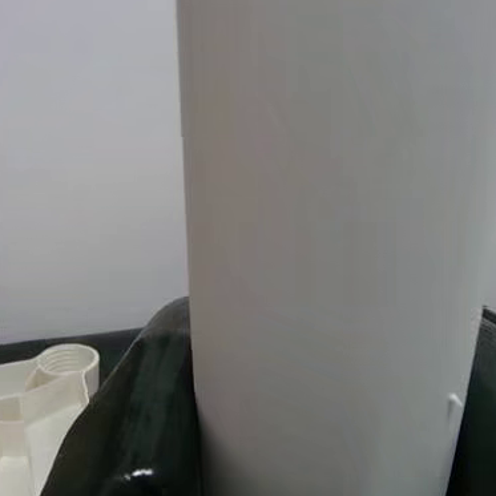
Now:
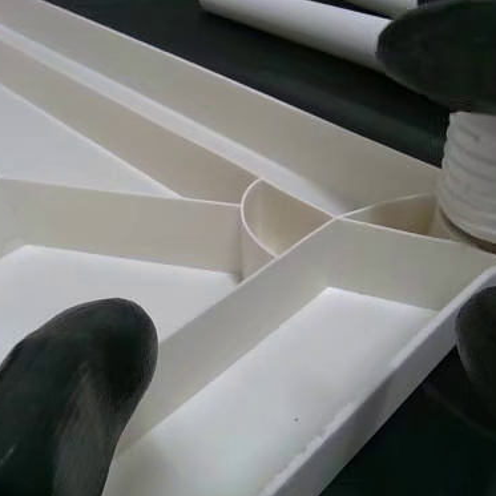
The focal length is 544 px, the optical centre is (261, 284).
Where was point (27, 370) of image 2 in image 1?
on the gripper
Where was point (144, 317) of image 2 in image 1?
on the gripper
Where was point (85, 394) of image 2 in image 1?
on the gripper
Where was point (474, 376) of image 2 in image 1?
on the gripper
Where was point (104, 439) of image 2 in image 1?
on the gripper
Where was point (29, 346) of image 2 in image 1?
on the gripper
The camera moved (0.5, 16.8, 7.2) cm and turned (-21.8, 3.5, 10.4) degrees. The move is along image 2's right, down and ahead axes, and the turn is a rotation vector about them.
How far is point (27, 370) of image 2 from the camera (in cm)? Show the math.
In image 1: it moves with the camera, so can't triangulate
Depth by eye: about 6.8 cm
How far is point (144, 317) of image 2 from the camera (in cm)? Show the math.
In image 1: it moves with the camera, so can't triangulate
Depth by eye: about 9.8 cm
